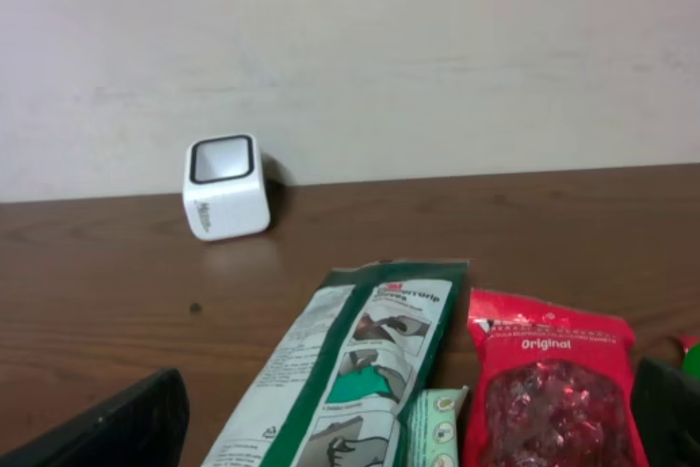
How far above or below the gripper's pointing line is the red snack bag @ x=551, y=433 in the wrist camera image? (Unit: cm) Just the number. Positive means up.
-12.1
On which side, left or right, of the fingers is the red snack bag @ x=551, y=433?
right
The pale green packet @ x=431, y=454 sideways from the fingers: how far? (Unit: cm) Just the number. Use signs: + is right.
+1.5
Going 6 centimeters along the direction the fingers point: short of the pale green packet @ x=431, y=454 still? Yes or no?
yes
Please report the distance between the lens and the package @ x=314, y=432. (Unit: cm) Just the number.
24.2
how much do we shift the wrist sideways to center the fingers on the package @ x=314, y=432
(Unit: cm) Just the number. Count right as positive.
-4.9
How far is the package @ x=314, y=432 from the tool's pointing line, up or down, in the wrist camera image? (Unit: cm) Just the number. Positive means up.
-12.5
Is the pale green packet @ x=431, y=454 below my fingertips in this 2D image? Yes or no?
yes
